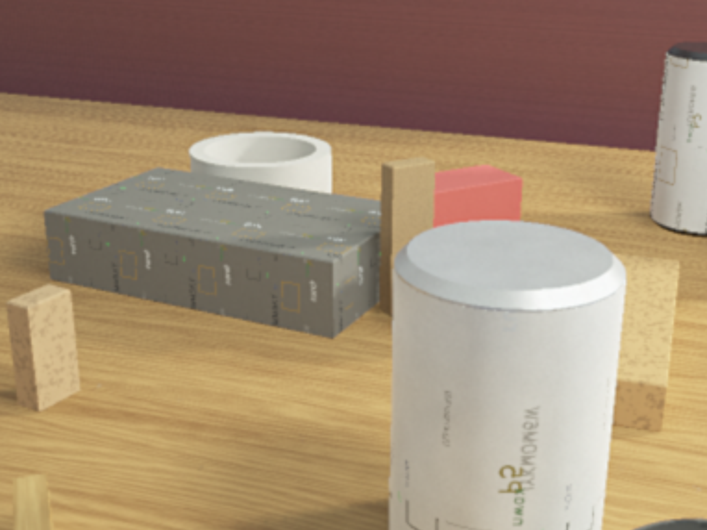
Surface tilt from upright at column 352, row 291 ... 0 degrees
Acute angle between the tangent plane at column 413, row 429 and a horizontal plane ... 90 degrees
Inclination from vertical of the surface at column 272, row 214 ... 90 degrees
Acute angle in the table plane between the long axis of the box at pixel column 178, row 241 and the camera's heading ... 64 degrees
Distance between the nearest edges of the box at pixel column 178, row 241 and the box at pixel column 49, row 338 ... 10.0 cm
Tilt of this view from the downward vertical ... 69 degrees
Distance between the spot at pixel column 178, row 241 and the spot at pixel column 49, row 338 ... 11.6 cm
